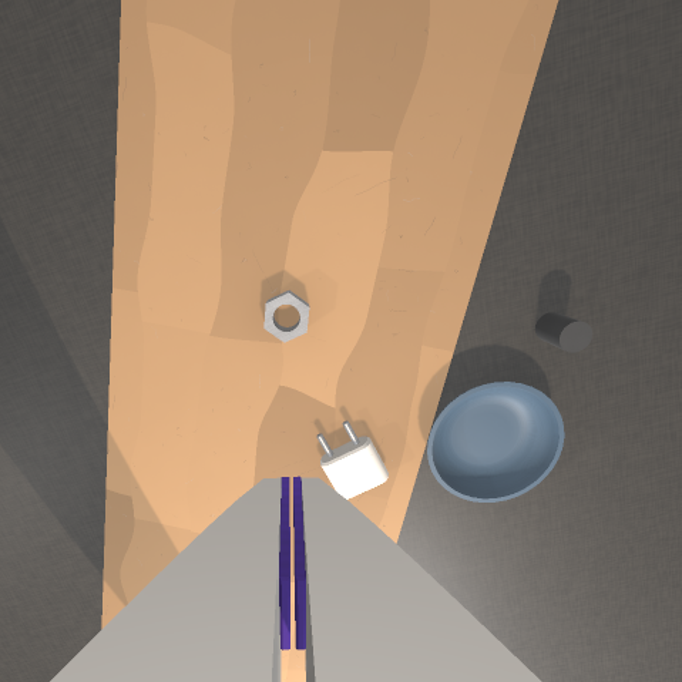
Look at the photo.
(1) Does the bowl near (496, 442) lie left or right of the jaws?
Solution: The bowl near (496, 442)? right.
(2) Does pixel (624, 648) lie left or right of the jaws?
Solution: Pixel (624, 648)? right.
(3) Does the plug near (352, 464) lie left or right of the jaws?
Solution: The plug near (352, 464)? right.
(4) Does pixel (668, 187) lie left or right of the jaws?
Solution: Pixel (668, 187)? right.
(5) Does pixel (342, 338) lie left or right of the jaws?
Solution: Pixel (342, 338)? right.
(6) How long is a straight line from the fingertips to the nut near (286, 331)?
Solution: Around 18.2 cm, I'd say.
